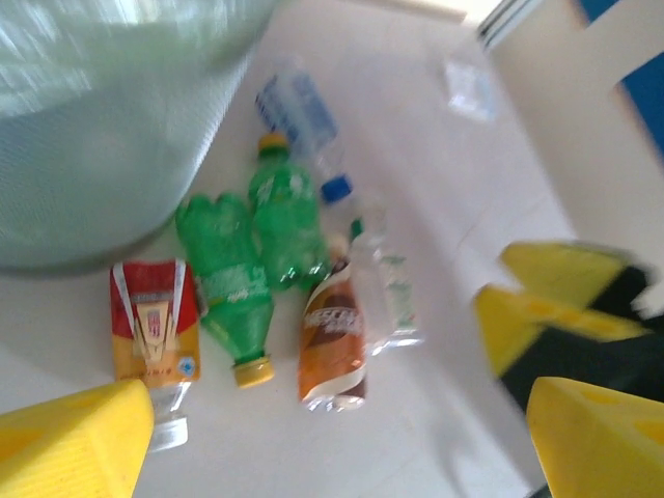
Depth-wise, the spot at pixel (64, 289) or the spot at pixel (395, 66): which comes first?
spot at pixel (64, 289)
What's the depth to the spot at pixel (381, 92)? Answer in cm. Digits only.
56.7
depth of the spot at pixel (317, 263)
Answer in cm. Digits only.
35.5
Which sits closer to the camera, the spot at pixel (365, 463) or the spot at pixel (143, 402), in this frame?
spot at pixel (143, 402)
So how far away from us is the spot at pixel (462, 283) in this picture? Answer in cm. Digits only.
50.8
